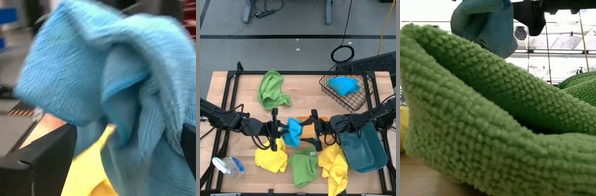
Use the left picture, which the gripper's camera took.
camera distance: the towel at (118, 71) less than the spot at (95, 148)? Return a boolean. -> True
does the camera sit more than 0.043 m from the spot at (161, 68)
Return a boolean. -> True
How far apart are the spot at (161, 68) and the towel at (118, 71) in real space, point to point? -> ~0.021 m
